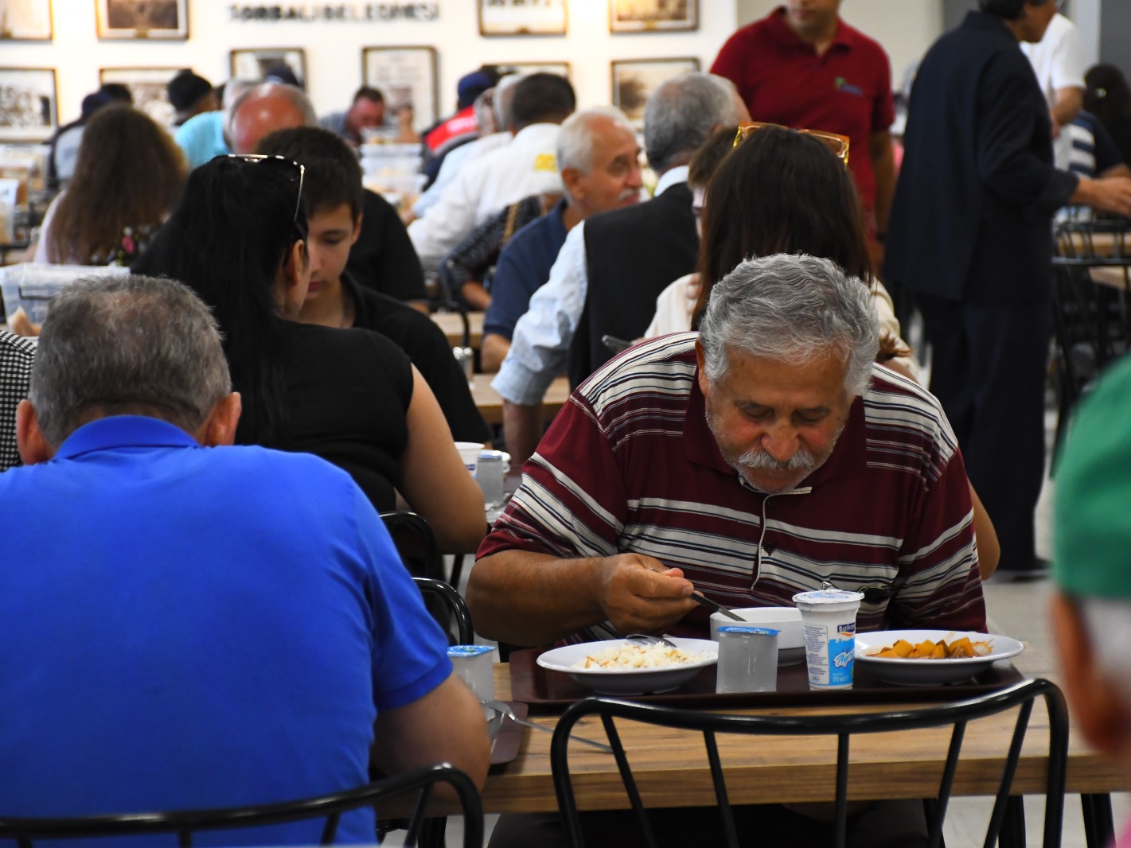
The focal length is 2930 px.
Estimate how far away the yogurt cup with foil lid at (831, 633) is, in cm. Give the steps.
Opposite edges: (827, 589), (827, 689)
Real size ≈ 12.6 cm
Apparent size = 689 - 589 = 100 px
Distance = focal length * real size / apparent size = 2930 * 12.6 / 100 = 369.2 cm
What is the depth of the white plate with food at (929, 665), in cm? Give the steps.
Opposite edges: (855, 650), (1022, 650)
Real size ≈ 21.9 cm
Apparent size = 1022 - 855 = 167 px
Distance = focal length * real size / apparent size = 2930 * 21.9 / 167 = 384.2 cm
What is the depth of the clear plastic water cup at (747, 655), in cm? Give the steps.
Opposite edges: (747, 626), (747, 692)
Real size ≈ 8.3 cm
Apparent size = 692 - 626 = 66 px
Distance = focal length * real size / apparent size = 2930 * 8.3 / 66 = 368.5 cm
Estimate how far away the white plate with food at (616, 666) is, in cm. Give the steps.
Opposite edges: (537, 662), (717, 659)
Real size ≈ 23.4 cm
Apparent size = sqrt((717 - 537)^2 + (662 - 659)^2) = 180 px
Distance = focal length * real size / apparent size = 2930 * 23.4 / 180 = 380.9 cm
